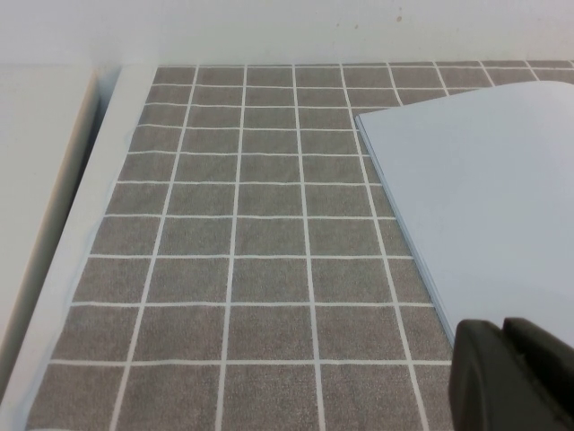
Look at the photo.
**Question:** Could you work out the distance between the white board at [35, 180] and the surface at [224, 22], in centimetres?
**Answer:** 24.3 cm

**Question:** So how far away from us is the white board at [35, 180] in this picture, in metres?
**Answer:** 0.411 m

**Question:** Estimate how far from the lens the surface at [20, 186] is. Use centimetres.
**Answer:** 40.5 cm

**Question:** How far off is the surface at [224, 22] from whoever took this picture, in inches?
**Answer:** 21.1 in

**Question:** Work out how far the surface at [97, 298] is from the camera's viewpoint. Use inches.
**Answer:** 12.6 in

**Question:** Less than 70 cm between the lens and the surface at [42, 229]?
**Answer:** yes

